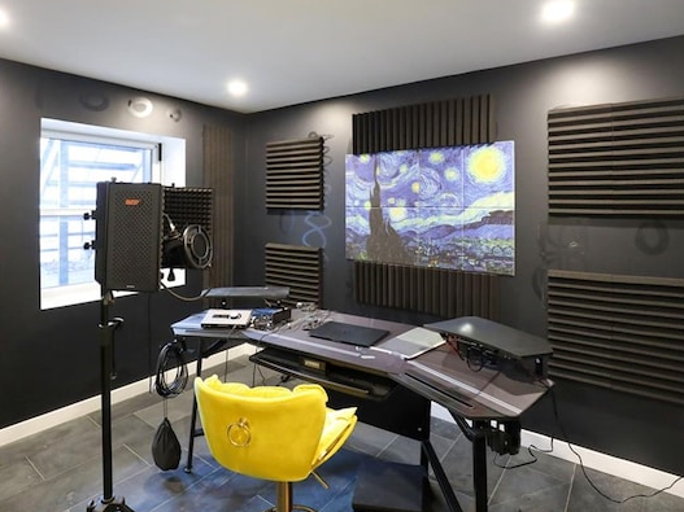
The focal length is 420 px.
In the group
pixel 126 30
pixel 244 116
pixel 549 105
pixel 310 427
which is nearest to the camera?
pixel 310 427

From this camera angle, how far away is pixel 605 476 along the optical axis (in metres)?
2.50

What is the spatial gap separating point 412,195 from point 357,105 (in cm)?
90

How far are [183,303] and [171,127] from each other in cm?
151

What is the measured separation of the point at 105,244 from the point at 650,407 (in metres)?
2.91

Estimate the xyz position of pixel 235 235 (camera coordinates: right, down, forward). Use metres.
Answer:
(-1.06, -0.21, 4.15)

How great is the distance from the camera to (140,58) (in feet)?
8.40

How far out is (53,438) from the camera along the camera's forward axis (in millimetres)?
2692

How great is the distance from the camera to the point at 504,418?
1443 millimetres

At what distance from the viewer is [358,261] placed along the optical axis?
3.45 metres

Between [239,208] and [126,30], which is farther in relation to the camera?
[239,208]

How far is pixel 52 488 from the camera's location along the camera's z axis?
2217 millimetres

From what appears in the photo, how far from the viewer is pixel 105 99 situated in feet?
9.93

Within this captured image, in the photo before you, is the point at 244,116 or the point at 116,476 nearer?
the point at 116,476

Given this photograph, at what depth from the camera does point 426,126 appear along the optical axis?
303cm

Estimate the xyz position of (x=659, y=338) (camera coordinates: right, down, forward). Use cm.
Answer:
(170, 44, 235)

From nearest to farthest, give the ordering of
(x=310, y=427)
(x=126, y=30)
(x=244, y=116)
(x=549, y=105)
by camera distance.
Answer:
(x=310, y=427)
(x=126, y=30)
(x=549, y=105)
(x=244, y=116)

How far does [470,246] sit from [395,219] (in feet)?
1.98

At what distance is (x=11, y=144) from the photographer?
2.58 metres

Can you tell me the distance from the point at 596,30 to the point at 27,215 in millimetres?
3486

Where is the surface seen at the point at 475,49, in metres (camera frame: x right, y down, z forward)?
(0.77, -1.19, 2.48)

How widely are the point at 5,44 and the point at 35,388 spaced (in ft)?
7.01
